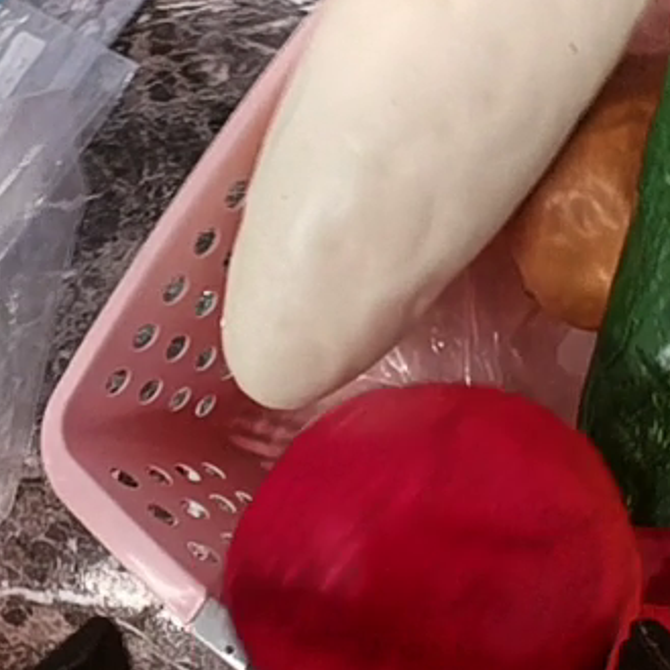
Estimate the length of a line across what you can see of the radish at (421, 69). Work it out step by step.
Real size ≈ 6.2 cm
Edges: (324, 4), (552, 157)
Size in pixels = √((552 − 324)² + (157 − 4)²) = 275 px
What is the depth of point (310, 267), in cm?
14.6
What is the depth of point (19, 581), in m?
0.254
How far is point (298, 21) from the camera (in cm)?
27.5
